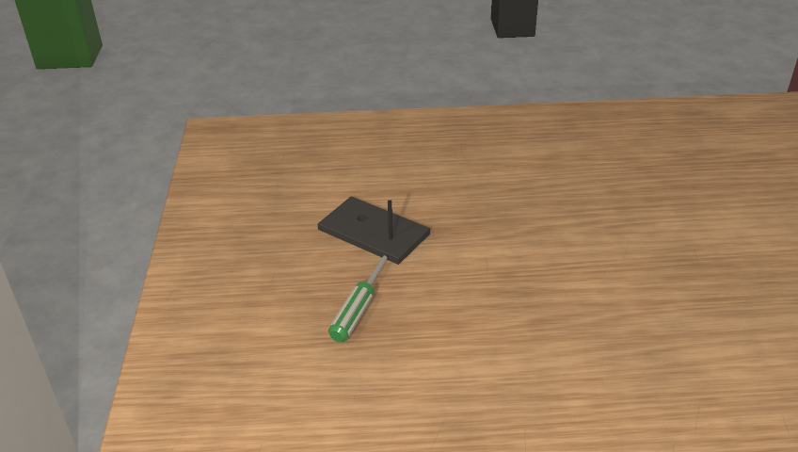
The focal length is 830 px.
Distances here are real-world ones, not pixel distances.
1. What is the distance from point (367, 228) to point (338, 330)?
0.150 m
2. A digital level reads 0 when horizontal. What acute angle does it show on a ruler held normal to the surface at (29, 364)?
0 degrees
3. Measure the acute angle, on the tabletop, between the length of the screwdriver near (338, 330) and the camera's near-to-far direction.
22 degrees
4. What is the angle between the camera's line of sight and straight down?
52 degrees
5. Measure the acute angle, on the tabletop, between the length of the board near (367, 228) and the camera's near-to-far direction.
55 degrees
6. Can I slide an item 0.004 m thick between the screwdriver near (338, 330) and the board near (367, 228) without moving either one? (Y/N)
Y
